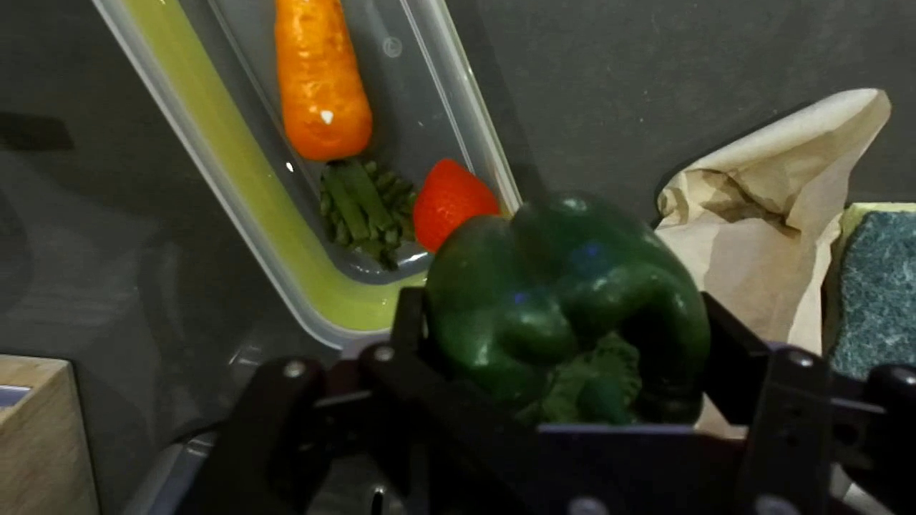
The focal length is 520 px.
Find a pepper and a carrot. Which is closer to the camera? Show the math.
Pepper: pixel (554, 277), depth ~ 12.8 cm
Carrot: pixel (323, 95), depth ~ 22.4 cm
Depths: 12.8 < 22.4
Answer: pepper
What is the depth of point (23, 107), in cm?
26.6
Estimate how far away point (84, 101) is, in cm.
26.6
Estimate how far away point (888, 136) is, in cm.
27.9
